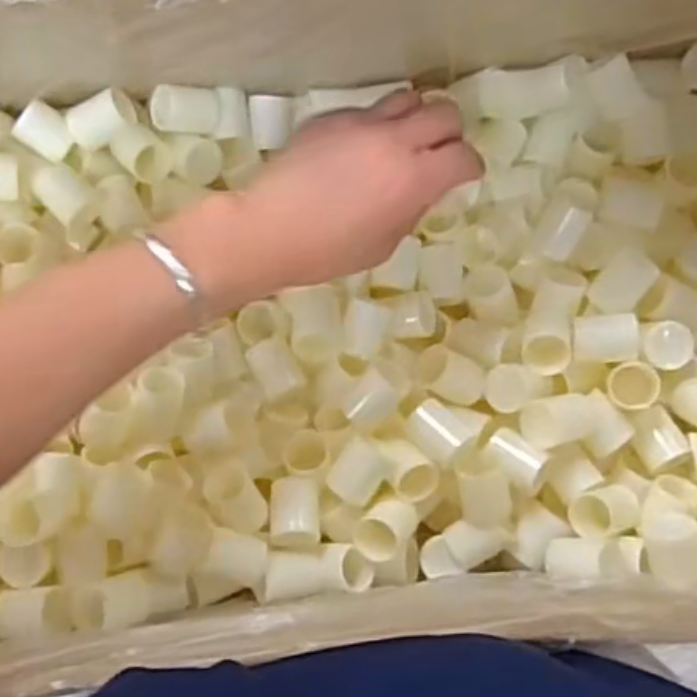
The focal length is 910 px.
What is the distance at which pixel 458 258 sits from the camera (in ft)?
1.827

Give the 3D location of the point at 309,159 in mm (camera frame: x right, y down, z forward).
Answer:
(-20, -90, 436)

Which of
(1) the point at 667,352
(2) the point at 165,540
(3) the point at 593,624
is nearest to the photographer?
(3) the point at 593,624

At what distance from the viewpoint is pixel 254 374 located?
0.533 metres

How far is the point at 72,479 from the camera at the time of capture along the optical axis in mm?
487

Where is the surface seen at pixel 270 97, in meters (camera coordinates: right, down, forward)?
(-0.051, -0.157, 0.572)

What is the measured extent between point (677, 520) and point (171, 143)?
357mm

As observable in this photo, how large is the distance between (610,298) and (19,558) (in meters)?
0.362

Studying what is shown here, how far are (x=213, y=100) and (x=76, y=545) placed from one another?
27.5 cm

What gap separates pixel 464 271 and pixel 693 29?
0.180 meters

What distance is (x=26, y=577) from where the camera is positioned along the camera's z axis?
47.3cm

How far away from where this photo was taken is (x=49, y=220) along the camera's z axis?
0.537 meters

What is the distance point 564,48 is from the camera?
0.525m

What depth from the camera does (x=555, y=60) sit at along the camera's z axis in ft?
1.784

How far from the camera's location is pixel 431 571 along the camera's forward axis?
0.538 metres

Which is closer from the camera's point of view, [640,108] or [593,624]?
[593,624]

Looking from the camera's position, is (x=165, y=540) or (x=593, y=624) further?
(x=165, y=540)

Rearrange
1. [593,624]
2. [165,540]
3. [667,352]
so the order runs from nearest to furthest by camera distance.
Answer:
[593,624] < [165,540] < [667,352]

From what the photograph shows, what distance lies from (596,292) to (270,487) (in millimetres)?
221

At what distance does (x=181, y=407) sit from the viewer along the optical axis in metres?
0.518

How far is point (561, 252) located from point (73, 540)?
32.6 cm

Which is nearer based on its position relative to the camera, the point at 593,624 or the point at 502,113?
the point at 593,624

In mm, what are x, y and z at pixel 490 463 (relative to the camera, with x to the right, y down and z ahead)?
(78, 65, 522)
